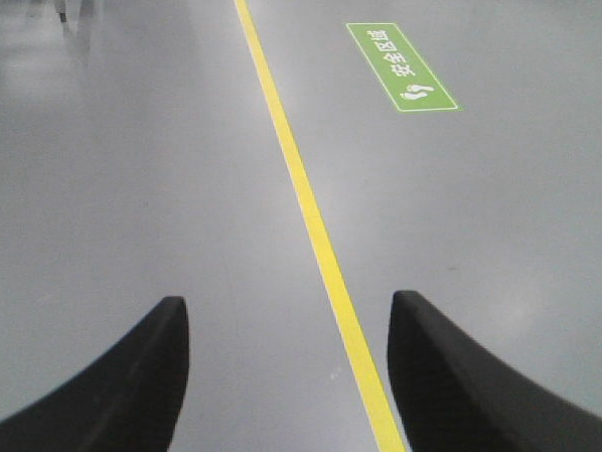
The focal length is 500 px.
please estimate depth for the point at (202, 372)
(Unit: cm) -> 109.4 cm
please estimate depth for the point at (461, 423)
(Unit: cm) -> 8.2 cm
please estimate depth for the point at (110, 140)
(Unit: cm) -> 163.2 cm
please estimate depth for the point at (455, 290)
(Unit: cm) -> 138.4 cm
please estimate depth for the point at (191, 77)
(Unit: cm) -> 196.2 cm
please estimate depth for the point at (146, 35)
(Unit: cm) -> 214.0 cm
